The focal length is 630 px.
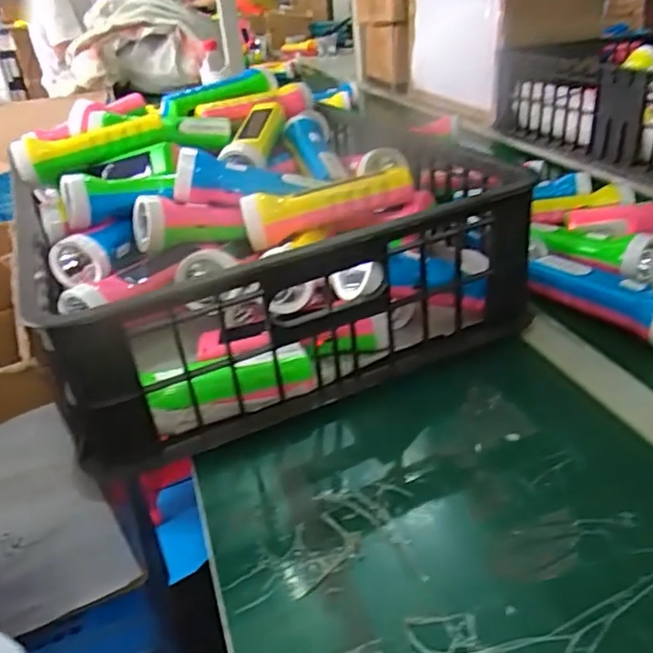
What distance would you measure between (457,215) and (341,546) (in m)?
0.25

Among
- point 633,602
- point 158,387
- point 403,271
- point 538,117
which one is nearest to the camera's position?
point 633,602

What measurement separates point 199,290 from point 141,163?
395 millimetres

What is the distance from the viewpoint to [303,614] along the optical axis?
0.35 m

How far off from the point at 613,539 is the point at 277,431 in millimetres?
236

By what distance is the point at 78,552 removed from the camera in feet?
1.77

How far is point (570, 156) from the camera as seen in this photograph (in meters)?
0.97

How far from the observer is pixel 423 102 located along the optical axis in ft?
4.67

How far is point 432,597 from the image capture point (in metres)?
0.35

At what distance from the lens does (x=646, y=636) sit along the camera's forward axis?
0.32 m

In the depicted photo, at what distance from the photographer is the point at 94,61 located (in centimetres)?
164.3

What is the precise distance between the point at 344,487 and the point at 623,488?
0.17 metres

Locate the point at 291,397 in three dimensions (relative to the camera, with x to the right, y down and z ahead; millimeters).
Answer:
(-27, 55, 490)

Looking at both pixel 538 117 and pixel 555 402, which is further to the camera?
pixel 538 117

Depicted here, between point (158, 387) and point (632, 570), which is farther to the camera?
point (158, 387)

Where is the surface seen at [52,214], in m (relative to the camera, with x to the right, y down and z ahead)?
(-0.302, -0.123, 0.689)

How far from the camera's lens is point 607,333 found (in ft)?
1.83

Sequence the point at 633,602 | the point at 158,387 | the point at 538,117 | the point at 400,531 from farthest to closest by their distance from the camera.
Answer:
the point at 538,117 > the point at 158,387 > the point at 400,531 > the point at 633,602

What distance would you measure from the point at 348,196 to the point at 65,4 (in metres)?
2.02

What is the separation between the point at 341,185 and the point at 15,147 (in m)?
0.36

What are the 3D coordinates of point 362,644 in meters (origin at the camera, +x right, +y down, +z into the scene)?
(0.018, 0.166, 0.330)

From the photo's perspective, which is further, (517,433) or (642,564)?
(517,433)

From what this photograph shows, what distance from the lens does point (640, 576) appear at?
34.2cm
